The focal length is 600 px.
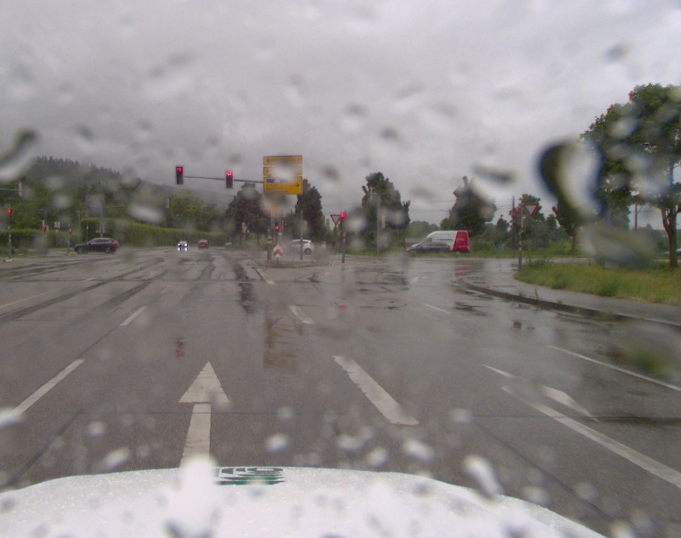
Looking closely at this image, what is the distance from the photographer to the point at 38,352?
7.52 m

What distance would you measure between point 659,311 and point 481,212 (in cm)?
5869

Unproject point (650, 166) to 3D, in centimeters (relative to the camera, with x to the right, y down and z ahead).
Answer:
(1470, -508, 3289)

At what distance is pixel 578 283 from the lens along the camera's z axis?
65.5ft

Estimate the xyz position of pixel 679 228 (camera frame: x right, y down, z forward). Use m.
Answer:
(17.02, -2.17, 35.29)

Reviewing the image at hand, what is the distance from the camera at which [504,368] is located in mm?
7896

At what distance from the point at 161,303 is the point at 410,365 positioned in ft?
26.0

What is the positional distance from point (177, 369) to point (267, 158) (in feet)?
112

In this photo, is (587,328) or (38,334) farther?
(587,328)

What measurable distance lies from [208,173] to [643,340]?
32243 millimetres

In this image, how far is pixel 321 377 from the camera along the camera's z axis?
6.84 metres

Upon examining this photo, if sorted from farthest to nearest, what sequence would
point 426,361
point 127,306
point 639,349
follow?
point 127,306 > point 639,349 > point 426,361

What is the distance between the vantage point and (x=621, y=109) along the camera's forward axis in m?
33.7

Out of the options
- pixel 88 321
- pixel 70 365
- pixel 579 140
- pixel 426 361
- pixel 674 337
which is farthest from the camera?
pixel 579 140

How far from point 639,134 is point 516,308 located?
21.5m

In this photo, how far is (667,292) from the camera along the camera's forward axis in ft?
55.2

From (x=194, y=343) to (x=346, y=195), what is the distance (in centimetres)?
3223

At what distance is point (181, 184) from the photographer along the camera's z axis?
38.7m

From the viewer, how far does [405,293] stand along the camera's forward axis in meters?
18.6

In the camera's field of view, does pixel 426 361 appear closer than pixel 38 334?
Yes

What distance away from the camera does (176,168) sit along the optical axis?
38533 millimetres

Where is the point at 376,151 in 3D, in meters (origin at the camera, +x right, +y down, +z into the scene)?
(1.97, -7.56, 39.71)

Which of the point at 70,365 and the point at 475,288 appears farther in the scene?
the point at 475,288
